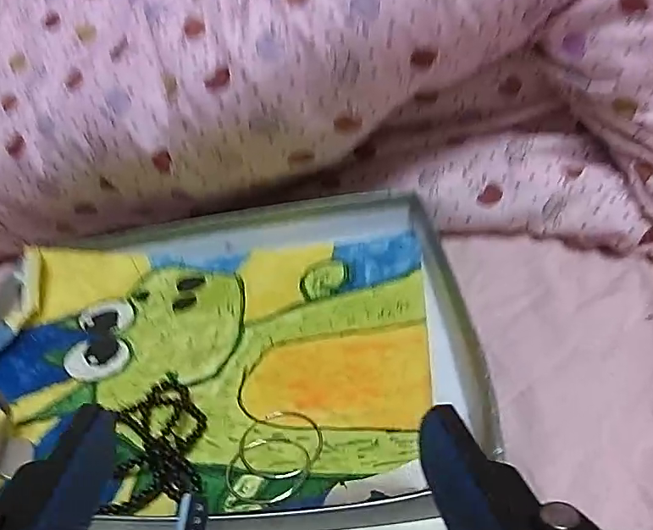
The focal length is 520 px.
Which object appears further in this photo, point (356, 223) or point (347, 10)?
point (356, 223)

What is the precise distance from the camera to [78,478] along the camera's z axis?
84 mm

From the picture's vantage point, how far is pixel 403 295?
34.9 centimetres

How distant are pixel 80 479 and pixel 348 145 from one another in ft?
1.044

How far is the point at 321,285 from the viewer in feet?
1.210

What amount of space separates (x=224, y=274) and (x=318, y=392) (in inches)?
5.62

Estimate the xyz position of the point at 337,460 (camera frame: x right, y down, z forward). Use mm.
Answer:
(7, 99, 253)

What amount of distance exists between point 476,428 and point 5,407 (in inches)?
11.11

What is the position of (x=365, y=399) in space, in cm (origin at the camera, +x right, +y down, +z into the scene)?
(2.3, 7.5, 28.6)

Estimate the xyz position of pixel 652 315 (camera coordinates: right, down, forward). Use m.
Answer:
(0.208, 0.030, 0.283)

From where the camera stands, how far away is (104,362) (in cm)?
33.7

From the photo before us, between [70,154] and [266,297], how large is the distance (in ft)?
0.618

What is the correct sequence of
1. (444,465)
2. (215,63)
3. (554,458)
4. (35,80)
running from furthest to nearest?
(35,80), (215,63), (554,458), (444,465)

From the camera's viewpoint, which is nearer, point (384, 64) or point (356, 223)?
point (384, 64)

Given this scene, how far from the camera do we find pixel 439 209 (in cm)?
39.0

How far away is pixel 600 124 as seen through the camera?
338 millimetres

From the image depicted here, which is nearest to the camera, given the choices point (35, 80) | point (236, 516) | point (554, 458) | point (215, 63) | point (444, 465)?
point (444, 465)

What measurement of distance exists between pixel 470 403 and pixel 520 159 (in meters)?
0.199

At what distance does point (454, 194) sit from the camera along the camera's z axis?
387 millimetres

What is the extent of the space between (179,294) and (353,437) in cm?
19.1

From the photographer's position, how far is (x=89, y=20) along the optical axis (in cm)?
36.5

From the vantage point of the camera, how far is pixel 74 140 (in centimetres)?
35.5

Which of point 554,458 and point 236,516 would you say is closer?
point 236,516
